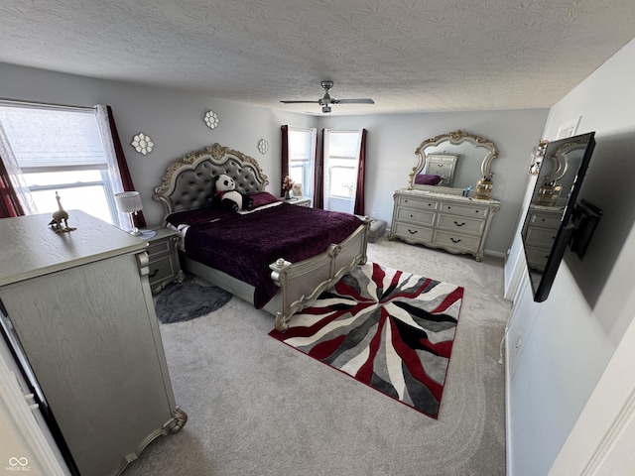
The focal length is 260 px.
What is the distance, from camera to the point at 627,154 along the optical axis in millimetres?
1057

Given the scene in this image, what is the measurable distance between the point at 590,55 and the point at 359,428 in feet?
8.81

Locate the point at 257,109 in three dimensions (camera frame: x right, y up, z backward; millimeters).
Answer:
(-1015, 2173, -4367)

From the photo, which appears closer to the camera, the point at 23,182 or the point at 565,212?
the point at 565,212

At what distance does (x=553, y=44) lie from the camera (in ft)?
4.59

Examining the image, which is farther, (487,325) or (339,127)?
(339,127)

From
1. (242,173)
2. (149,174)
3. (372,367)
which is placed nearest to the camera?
(372,367)

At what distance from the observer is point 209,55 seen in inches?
69.1

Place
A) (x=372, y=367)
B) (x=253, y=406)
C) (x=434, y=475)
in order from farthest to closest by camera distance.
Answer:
(x=372, y=367)
(x=253, y=406)
(x=434, y=475)

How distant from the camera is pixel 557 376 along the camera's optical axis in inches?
45.2

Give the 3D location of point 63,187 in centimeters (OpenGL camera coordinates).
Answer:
(-256, 51, -261)

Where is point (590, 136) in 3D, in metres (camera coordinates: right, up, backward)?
(1.10, 0.41, -1.04)

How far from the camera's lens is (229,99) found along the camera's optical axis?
12.5 ft

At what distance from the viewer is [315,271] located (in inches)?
109

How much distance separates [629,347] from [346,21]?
1.53m

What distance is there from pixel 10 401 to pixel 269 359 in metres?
1.77

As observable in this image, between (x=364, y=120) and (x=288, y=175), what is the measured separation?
184cm

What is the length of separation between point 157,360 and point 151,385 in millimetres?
137

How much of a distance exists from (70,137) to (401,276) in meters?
4.06

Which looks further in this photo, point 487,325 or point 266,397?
point 487,325

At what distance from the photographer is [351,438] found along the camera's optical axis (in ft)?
5.29

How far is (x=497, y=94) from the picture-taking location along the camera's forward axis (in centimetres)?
277

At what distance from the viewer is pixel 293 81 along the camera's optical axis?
2.44 meters
